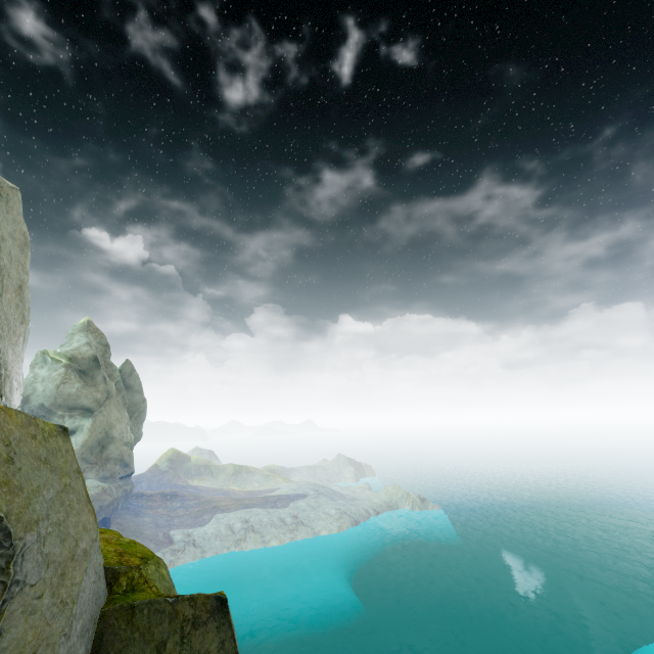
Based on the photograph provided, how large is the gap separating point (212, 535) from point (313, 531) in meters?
14.1

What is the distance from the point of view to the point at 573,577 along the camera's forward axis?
176 feet

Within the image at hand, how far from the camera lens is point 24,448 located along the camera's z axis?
706 centimetres

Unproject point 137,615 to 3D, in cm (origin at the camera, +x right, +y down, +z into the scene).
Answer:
(-469, 714, 809)

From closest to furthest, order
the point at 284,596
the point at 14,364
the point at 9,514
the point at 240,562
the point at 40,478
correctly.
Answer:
the point at 9,514 → the point at 40,478 → the point at 14,364 → the point at 284,596 → the point at 240,562

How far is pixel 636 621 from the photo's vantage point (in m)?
42.6

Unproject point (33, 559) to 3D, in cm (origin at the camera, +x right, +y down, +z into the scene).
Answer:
(-560, 444, 624)

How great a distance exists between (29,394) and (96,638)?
5401 cm

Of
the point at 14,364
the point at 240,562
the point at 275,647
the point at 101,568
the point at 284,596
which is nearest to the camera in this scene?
the point at 101,568

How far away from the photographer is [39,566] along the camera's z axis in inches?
249

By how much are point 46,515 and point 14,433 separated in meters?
1.86

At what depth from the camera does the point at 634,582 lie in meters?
51.4

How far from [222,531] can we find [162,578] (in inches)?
1601

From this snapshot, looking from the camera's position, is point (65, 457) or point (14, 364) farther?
point (14, 364)

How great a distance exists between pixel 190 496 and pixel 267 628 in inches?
1185

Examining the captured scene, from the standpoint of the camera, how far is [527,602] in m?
44.0

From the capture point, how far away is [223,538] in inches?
1716

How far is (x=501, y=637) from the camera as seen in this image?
39.2 meters

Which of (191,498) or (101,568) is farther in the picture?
(191,498)

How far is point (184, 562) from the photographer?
38.9m

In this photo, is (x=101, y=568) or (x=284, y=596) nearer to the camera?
(x=101, y=568)

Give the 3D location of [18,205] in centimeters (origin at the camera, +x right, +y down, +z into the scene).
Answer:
(-1223, -481, 1298)

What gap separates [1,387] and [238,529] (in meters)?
43.4
